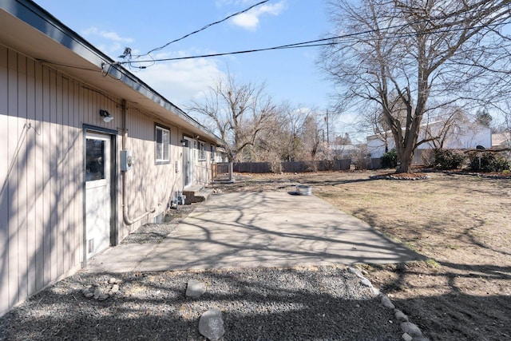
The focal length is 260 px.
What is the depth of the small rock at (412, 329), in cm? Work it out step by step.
Endpoints: (400, 323), (422, 334)
Physical size ≈ 21.0 cm
Size in pixels = √((422 − 400)² + (334 − 323)²) = 25 px
Distance from the camera = focal length × physical size ÷ size in pixels = 260 × 21.0 ÷ 25 = 218.4 cm
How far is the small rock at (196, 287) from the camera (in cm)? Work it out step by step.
Endpoints: (185, 289), (206, 289)
Physical size ≈ 22.5 cm
Size in pixels = 206 − 185 = 21 px
Distance from the camera = focal length × physical size ÷ size in pixels = 260 × 22.5 ÷ 21 = 278.6 cm
